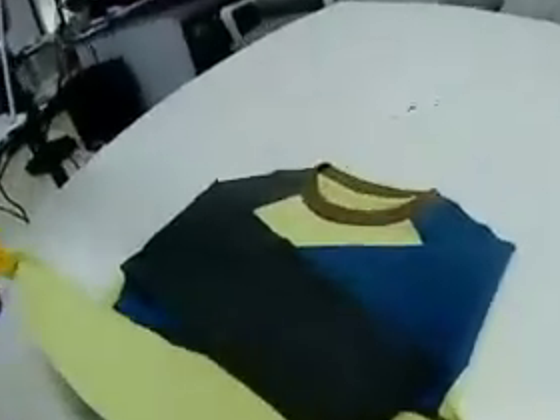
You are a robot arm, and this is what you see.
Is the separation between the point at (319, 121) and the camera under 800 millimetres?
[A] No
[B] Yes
B
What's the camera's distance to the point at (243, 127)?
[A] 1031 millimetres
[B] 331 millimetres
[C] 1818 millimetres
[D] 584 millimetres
D
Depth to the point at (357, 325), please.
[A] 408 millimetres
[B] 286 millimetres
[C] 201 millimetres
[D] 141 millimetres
B
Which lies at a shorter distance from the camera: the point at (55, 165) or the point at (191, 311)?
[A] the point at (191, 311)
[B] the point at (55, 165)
A
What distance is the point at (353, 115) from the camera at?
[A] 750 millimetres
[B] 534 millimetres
B
